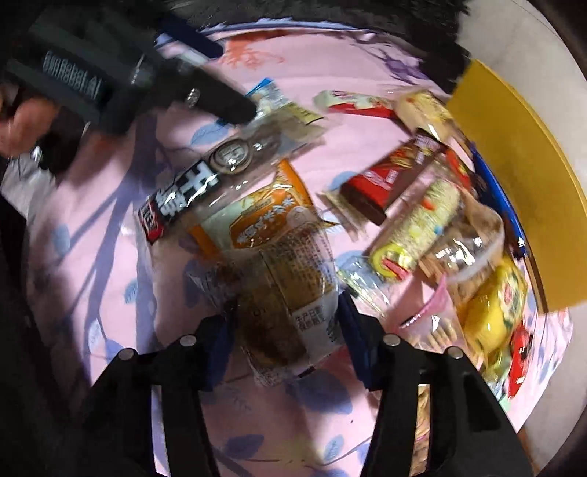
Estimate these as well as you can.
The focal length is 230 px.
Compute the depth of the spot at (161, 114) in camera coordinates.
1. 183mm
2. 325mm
1. 183mm
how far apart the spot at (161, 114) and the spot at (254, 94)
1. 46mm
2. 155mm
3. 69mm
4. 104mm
4. 104mm
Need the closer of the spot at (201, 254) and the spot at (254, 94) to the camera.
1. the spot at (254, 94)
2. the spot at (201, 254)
2. the spot at (201, 254)
